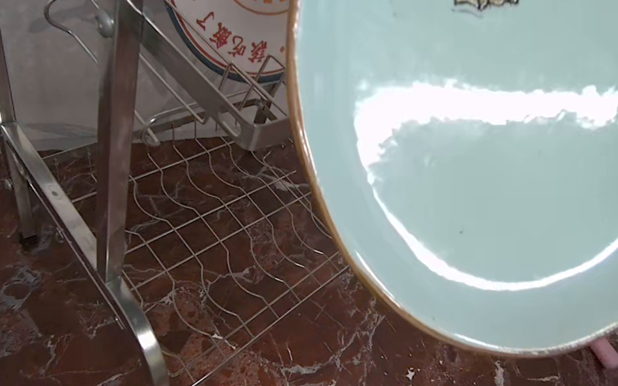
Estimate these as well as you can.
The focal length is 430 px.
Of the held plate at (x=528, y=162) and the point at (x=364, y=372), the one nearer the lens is the held plate at (x=528, y=162).
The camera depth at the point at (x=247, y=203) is 586 millimetres.
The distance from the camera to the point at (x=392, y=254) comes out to 147 millimetres.
